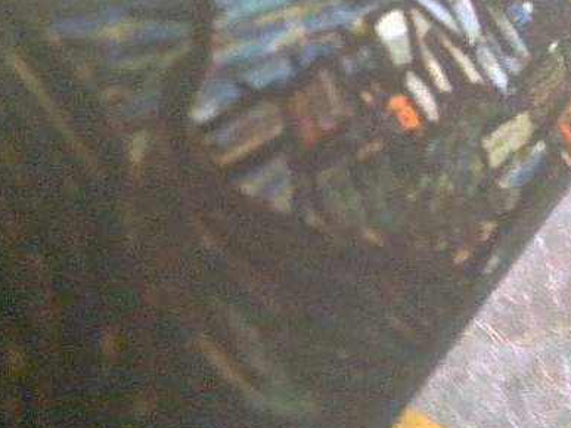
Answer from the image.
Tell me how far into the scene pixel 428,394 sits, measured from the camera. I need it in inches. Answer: 5.7 in
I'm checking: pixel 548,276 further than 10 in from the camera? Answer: no
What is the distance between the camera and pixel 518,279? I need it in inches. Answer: 7.0 in
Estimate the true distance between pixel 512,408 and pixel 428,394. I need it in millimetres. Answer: 33 mm
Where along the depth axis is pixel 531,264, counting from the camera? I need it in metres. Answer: 0.183 m
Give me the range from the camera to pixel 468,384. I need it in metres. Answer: 0.155 m
